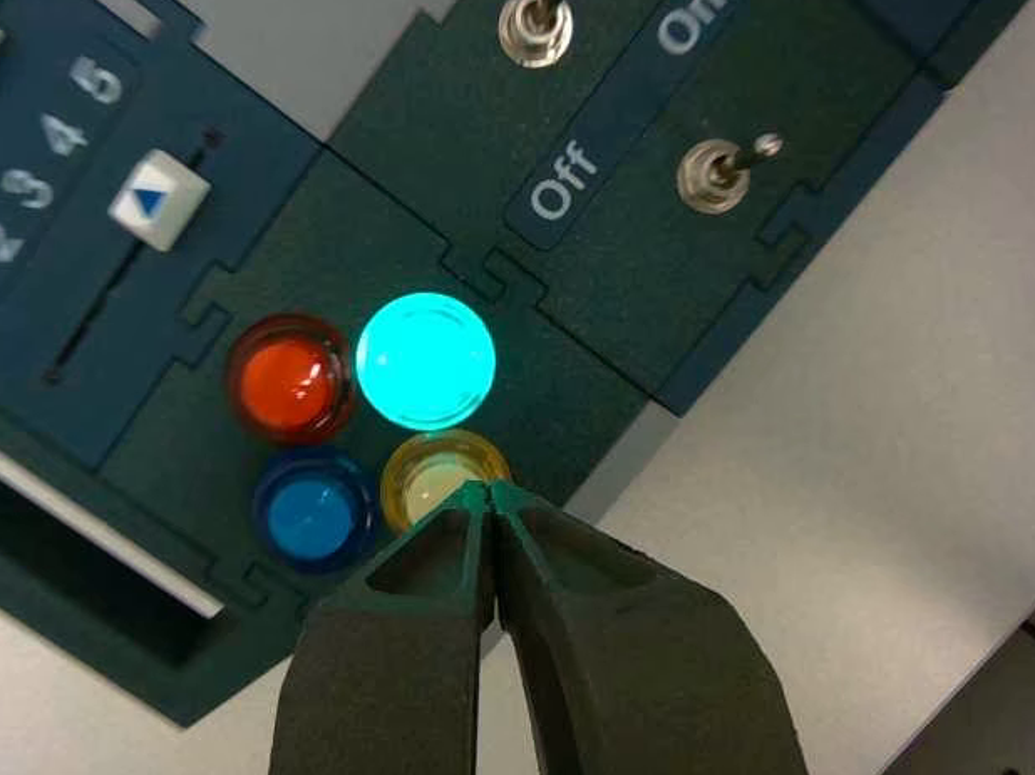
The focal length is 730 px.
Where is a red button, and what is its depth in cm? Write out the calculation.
Location: (290, 384)
Endpoints: (290, 313), (290, 444)
Size in the image = 444 − 313 = 131 px
Physical size ≈ 3.1 cm
Distance from the camera = focal length × physical size / size in the image = 730 × 3.1 / 131 = 17.3 cm
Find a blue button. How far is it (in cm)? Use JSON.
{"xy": [315, 509], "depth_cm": 17.7}
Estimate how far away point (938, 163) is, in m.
0.252
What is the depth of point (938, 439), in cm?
27.2
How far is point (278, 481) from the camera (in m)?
0.178
